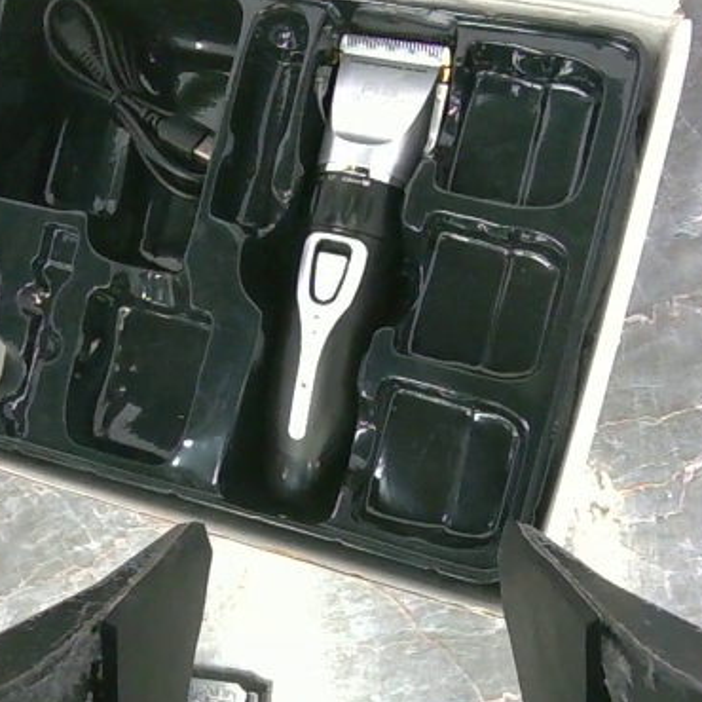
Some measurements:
- To slide the black tray at 141,295 to the nearest side edge of the photo, which way should it move, right or left?
- Left
- With the camera held level facing south, which way from centre lies the black tray at 141,295, west or east?
- East
